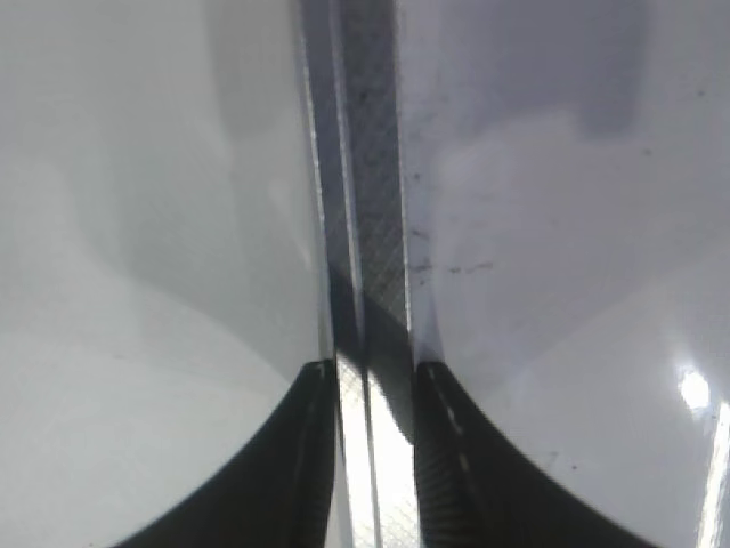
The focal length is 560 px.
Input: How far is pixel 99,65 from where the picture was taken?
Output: 3.9 inches
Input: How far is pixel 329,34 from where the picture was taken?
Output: 4.0 inches
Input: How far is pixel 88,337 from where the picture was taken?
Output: 4.6 inches
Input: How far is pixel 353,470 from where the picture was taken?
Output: 5.2 inches
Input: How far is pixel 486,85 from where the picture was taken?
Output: 4.2 inches
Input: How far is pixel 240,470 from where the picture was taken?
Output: 3.1 inches
